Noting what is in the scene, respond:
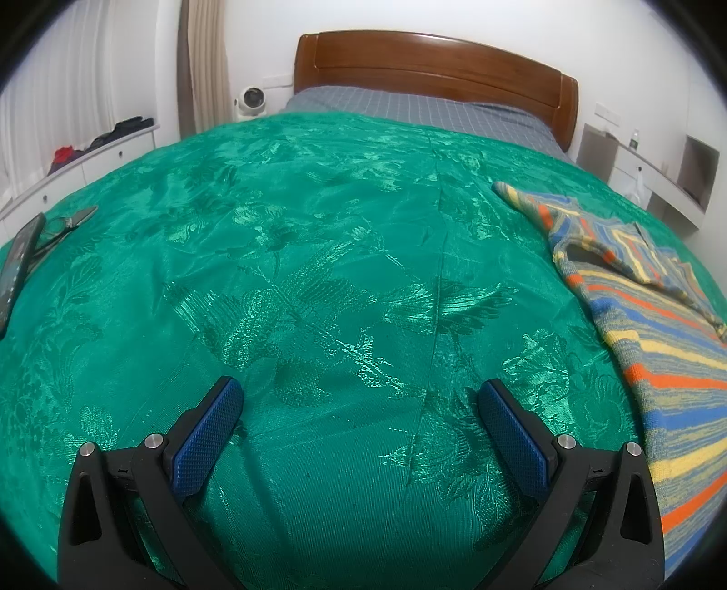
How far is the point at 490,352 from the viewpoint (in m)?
0.102

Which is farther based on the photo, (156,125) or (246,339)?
(156,125)

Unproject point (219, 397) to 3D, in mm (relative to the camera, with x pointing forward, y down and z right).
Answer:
(75, 29, -43)

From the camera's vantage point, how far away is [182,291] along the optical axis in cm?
12.0

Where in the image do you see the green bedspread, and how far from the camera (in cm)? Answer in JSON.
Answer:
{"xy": [318, 272], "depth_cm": 13.4}

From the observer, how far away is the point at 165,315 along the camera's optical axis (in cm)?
10.7

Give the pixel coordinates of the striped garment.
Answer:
(673, 345)

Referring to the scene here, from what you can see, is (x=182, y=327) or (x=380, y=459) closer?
(x=380, y=459)

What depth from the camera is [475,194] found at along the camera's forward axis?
0.249m

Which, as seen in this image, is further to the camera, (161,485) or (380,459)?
(380,459)

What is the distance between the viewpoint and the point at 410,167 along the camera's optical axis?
0.297 meters

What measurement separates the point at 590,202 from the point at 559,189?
0.232ft

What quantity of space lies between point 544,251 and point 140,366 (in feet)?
0.826

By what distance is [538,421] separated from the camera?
0.066 meters

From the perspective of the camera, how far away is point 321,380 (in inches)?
3.60

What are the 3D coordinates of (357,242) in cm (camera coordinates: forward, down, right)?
(15.8, -3.4, -0.2)

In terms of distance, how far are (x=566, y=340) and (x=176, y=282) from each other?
0.651ft

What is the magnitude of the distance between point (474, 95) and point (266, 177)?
1.639 metres

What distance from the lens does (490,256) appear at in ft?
0.519
